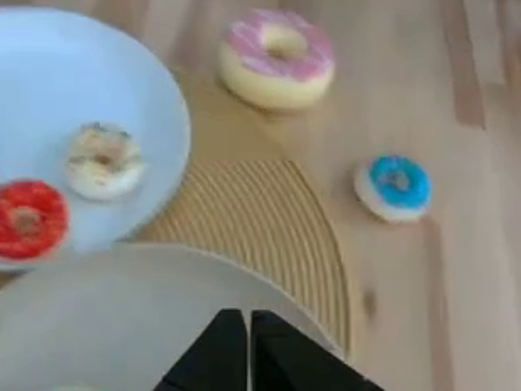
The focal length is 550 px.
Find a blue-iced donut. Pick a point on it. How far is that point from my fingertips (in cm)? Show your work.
Where the fingertips would meet: at (258, 343), depth ~ 10.9 cm
Blue-iced donut: at (394, 190), depth ~ 34.3 cm
Forward = object depth - fingertip depth = 34.3 - 10.9 = 23.4 cm
Right of the fingertips ~ 10.8 cm
Down from the fingertips ~ -5.5 cm
Total distance = sqrt(forward**2 + right**2 + down**2) = sqrt(23.4**2 + 10.8**2 + (-5.5)**2) = 26.4 cm
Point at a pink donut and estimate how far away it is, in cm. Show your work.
Position in the image: (300, 68)
Edges: (228, 34), (333, 53)
Span in the image = sqrt((333 - 228)**2 + (53 - 34)**2) = 107 px
Physical span ~ 7.5 cm
Depth = focal length * physical span / span in the image = 550 * 7.5 / 107 = 38.6 cm
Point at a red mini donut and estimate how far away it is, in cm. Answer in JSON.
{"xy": [22, 209], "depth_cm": 28.8}
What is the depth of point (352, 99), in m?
0.402
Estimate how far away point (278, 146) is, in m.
0.365
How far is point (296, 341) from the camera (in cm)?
8.9
